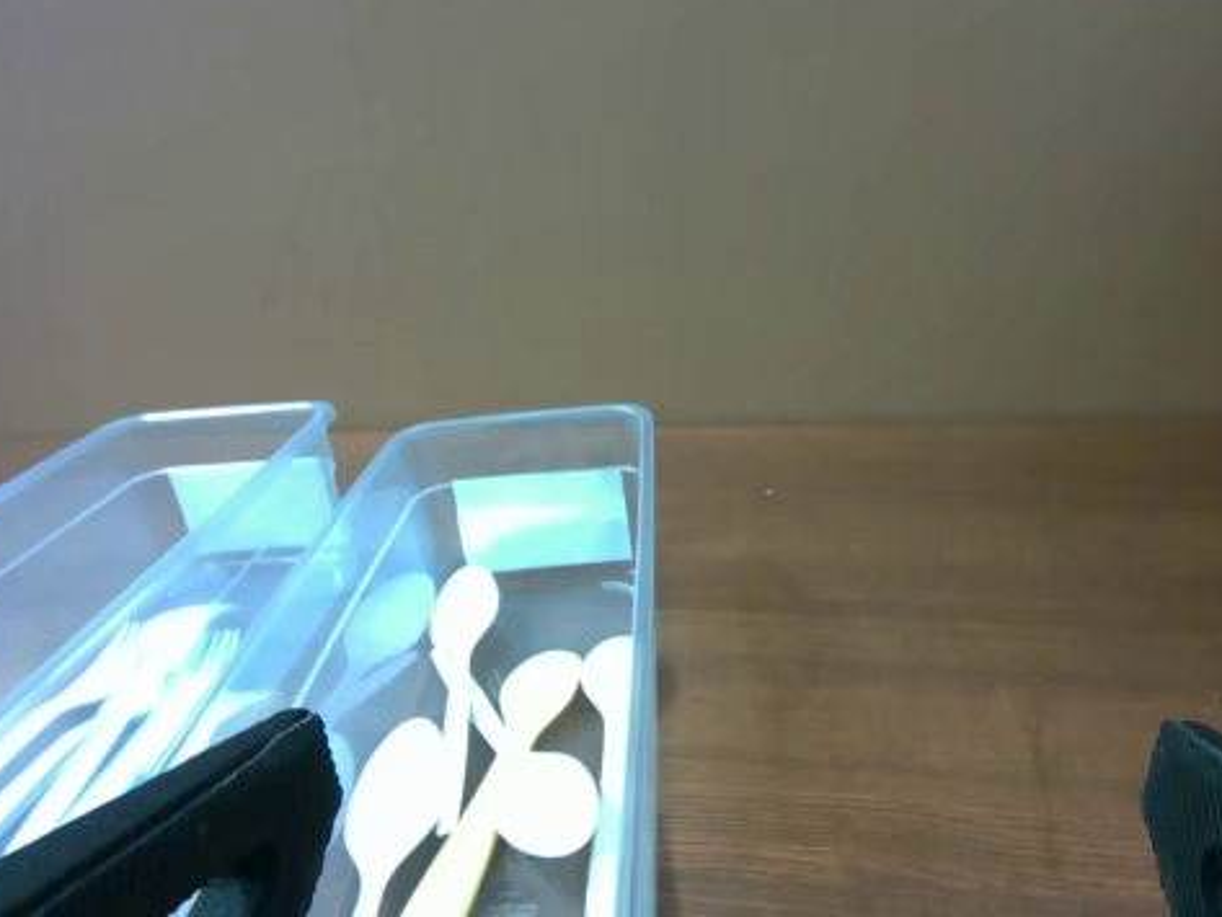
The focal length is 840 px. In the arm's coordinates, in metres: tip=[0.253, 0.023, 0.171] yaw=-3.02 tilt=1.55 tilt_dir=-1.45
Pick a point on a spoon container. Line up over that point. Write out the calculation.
Spoon container: at (476, 670)
Where the gripper would land: below the picture
Error right in the picture ≈ -0.136 m
Error up in the picture ≈ 0.232 m
Picture right, in the arm's axes = (cos(yaw), sin(yaw)) = (cos(-3.02), sin(-3.02)) = (-0.993, -0.121)
Picture up, in the arm's axes = (-sin(yaw), cos(yaw)) = (0.121, -0.993)
Move = error right × picture right + error up × picture up = -0.136 × (-0.993, -0.121) + 0.232 × (0.121, -0.993) = (0.163, -0.214) m
New position = tip + move = (0.253, 0.023) + (0.163, -0.214) = (0.416, -0.191) m
Length of the move = √(0.163² + (-0.214)²) = 0.269 m
Lined up before the move (within 0.02 m)? 0.269 ≥ 0.02, so no
